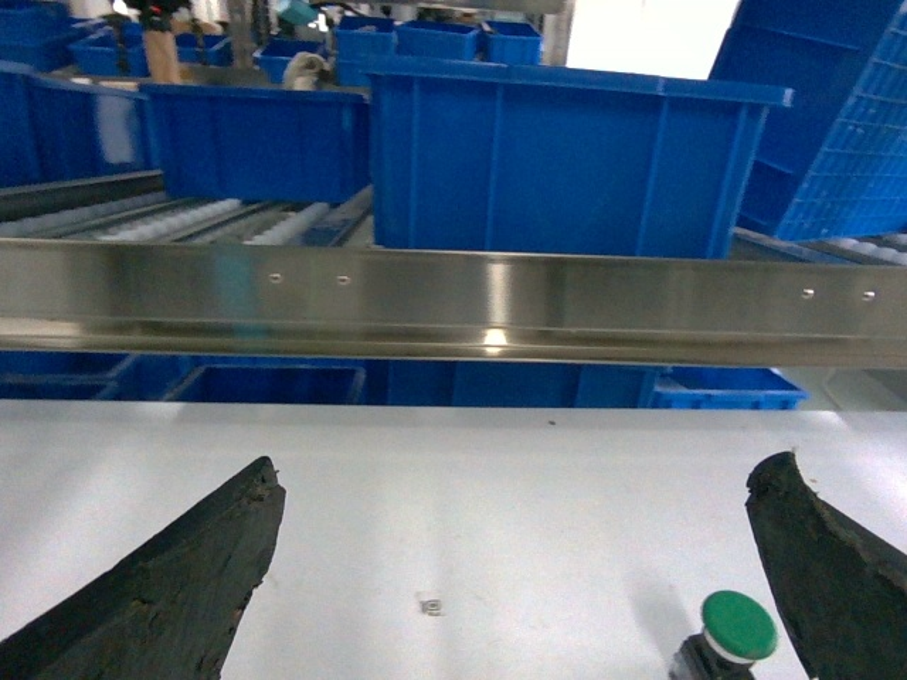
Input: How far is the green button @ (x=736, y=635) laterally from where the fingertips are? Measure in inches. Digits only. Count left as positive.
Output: -5
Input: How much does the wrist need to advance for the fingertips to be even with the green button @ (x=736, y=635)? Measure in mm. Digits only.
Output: 107
